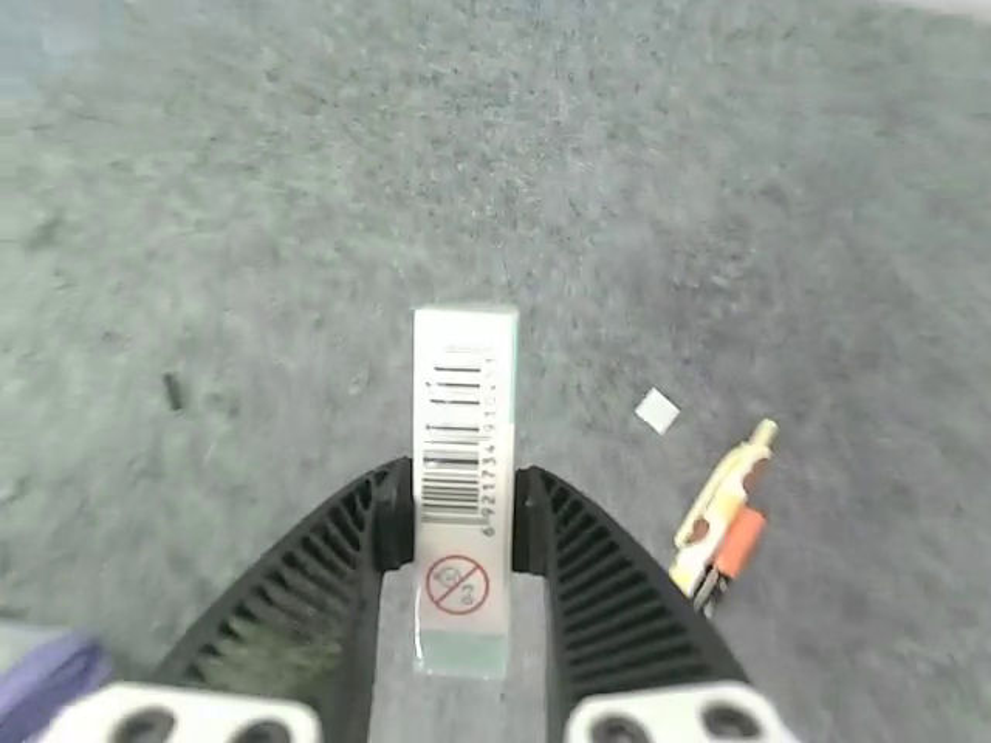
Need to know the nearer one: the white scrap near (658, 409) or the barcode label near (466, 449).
barcode label
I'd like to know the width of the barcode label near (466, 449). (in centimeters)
1.2
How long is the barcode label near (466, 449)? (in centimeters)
3.2
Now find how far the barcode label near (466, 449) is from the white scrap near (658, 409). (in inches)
6.2
